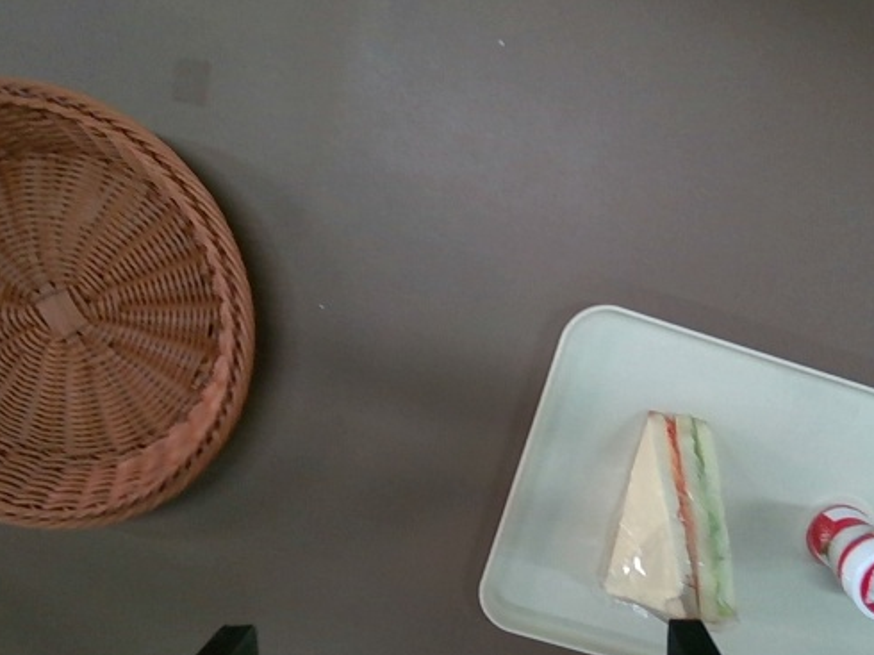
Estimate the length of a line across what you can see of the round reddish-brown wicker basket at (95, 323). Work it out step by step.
Physical size: about 27.9 cm
Edge pixels: (93, 100), (93, 525)
Apparent size = 525 - 100 = 425 px
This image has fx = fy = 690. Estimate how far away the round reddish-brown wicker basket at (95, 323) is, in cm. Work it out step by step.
Depth = focal length * physical size / apparent size = 690 * 27.9 / 425 = 45.3 cm
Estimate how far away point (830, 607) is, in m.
0.547
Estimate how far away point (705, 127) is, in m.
0.481
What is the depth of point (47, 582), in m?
0.544
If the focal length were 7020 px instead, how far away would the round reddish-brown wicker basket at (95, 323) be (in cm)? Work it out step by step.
Depth = focal length * physical size / apparent size = 7020 * 27.9 / 425 = 460.8 cm
